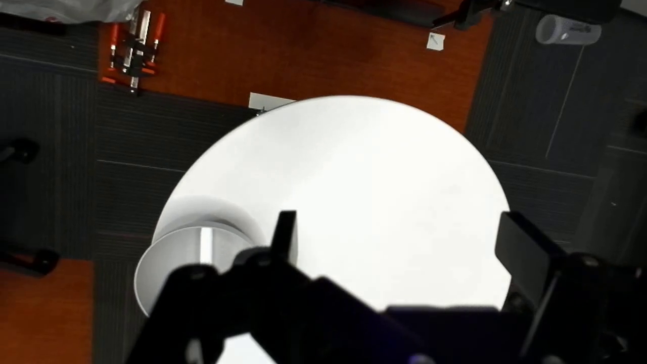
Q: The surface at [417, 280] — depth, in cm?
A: roughly 64 cm
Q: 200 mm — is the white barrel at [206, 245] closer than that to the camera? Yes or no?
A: no
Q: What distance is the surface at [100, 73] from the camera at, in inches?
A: roughly 43 in
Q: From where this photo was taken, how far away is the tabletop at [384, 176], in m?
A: roughly 0.57 m
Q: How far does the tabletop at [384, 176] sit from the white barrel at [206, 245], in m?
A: roughly 0.29 m
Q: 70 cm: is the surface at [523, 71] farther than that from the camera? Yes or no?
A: yes
